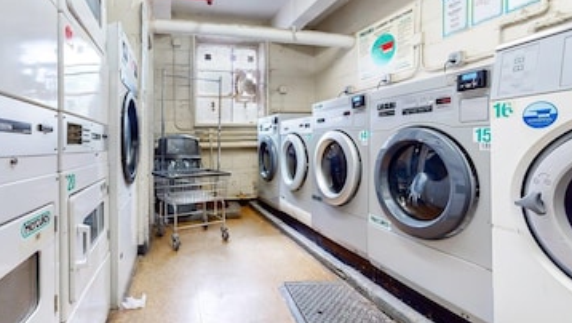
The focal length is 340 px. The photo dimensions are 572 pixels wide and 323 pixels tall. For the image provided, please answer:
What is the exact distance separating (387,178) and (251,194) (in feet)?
9.29

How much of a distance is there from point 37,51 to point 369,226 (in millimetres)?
1899

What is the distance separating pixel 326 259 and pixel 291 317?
2.70ft

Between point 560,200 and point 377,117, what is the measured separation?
102 cm

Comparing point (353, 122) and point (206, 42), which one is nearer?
point (353, 122)

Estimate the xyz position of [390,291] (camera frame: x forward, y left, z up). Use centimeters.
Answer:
(207, -55, -74)

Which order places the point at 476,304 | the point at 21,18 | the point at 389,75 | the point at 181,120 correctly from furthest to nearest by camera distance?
1. the point at 181,120
2. the point at 389,75
3. the point at 476,304
4. the point at 21,18

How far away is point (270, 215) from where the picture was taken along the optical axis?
3.93 meters

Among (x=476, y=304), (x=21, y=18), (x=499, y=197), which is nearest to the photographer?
(x=21, y=18)

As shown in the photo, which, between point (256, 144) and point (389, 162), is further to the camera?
point (256, 144)

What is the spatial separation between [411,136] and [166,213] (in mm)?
2527

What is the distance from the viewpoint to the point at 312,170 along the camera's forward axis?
9.42 feet

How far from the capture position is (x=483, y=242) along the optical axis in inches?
59.2

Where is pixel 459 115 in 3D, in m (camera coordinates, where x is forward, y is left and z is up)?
(1.60, -0.69, 0.19)

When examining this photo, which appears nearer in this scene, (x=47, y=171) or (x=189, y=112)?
(x=47, y=171)

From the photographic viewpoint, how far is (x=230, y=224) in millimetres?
3604

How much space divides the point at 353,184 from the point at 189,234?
1.71 meters

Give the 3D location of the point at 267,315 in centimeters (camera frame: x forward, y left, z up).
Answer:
(174, 12, -80)

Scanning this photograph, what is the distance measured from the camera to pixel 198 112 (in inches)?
169

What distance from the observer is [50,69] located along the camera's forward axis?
776 mm

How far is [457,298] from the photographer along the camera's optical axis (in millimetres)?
1593

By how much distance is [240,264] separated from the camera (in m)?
2.46

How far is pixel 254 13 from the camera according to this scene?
4.39 meters
